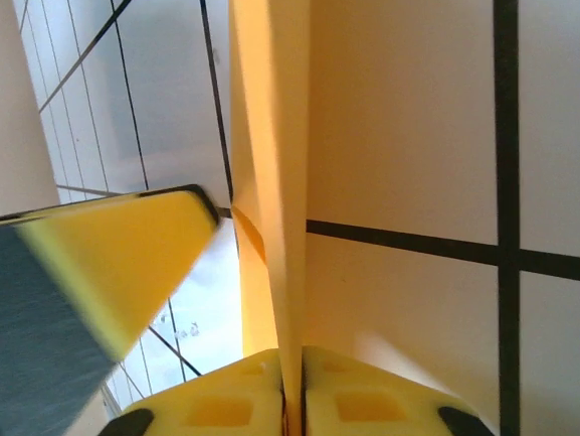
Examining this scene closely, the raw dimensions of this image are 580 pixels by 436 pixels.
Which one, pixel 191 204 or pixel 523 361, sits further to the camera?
pixel 191 204

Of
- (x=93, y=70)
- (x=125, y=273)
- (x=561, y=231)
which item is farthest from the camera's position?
(x=93, y=70)

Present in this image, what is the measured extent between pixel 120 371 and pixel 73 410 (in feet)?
1.415

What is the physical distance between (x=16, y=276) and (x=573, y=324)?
104 mm

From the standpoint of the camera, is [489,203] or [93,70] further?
[93,70]

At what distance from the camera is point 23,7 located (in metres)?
0.443

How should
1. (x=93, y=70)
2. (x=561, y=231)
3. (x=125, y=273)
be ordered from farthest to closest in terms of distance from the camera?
1. (x=93, y=70)
2. (x=125, y=273)
3. (x=561, y=231)

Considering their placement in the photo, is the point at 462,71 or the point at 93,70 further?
the point at 93,70

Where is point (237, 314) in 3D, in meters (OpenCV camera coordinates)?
(-0.022, 0.041, 0.168)

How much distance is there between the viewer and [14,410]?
3.28 inches

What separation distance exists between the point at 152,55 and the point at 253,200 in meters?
0.097

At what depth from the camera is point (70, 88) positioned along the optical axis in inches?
13.29

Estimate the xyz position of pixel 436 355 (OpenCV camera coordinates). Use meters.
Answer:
(0.033, 0.031, 0.089)

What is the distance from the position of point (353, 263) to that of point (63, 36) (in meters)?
0.331

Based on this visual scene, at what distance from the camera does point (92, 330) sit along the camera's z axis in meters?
0.084

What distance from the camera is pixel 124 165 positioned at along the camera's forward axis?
25.7 centimetres

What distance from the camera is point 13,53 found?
533mm

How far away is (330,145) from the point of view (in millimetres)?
102

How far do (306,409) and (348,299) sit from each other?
0.145 ft

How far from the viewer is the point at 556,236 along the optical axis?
6.5 cm

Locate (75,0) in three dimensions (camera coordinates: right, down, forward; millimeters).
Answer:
(-145, -147, 265)

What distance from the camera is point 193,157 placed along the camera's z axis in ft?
0.553

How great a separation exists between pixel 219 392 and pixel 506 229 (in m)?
0.059
